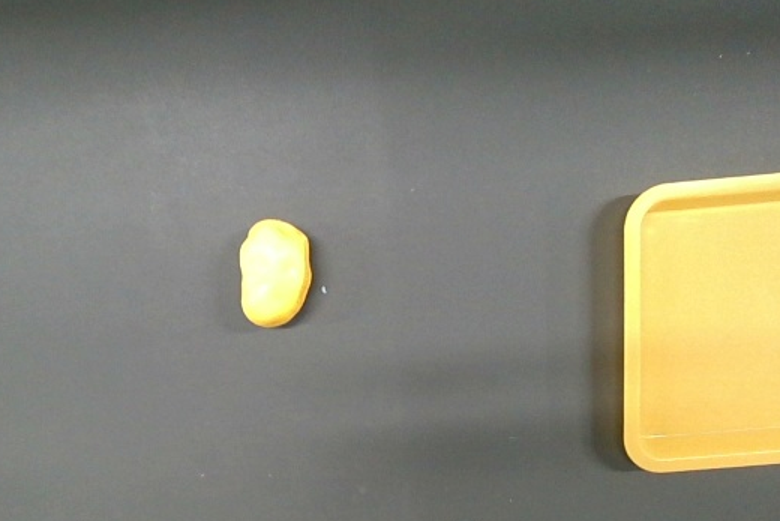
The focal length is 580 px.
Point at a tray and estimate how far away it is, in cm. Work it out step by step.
Pixel: (713, 326)
Edge pixels: (709, 182), (709, 467)
Span in the image = 467 - 182 = 285 px
Real span ≈ 26.1 cm
Distance from the camera = focal length * real span / span in the image = 580 * 26.1 / 285 = 53.1 cm
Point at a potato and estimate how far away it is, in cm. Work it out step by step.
Pixel: (275, 274)
Edge pixels: (276, 219), (276, 326)
Span in the image = 326 - 219 = 107 px
Real span ≈ 9.1 cm
Distance from the camera = focal length * real span / span in the image = 580 * 9.1 / 107 = 49.3 cm
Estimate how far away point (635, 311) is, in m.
0.509
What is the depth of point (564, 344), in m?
0.546
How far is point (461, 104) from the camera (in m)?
0.512
